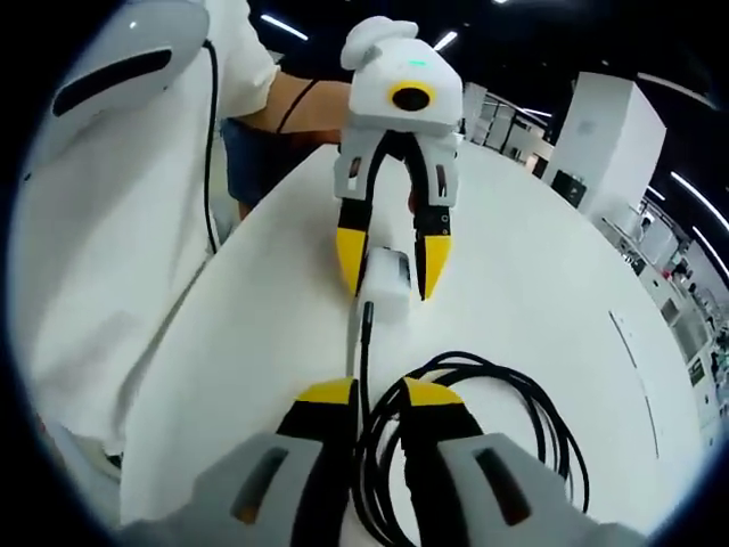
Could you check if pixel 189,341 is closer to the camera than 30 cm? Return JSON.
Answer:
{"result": true}
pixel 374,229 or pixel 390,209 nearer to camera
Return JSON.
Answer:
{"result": "pixel 374,229"}
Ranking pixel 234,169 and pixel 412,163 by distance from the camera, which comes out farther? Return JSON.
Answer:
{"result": "pixel 234,169"}
